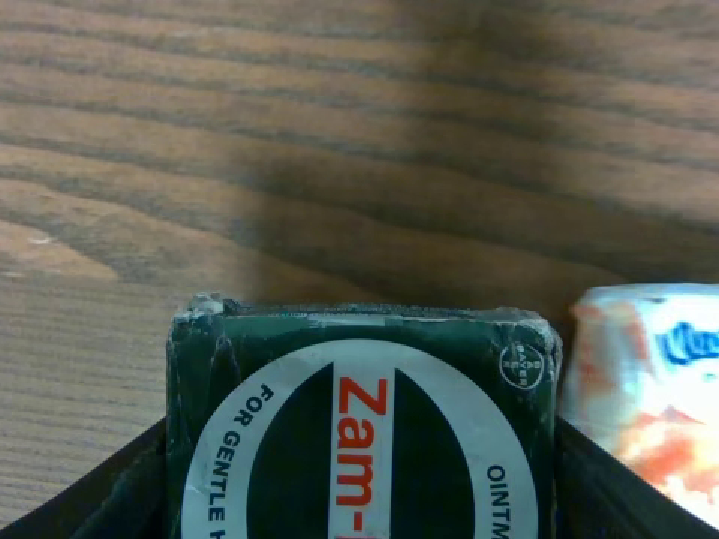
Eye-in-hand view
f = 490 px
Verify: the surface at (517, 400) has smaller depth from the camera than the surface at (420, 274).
yes
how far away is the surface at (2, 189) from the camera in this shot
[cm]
roughly 13.5cm
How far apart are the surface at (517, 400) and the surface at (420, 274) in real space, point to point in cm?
roughly 5.8cm
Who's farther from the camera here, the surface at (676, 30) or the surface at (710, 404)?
the surface at (676, 30)
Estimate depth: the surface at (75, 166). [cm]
roughly 13.3cm
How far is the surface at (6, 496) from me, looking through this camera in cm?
roughly 13.5cm
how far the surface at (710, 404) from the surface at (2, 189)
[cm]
roughly 18.0cm
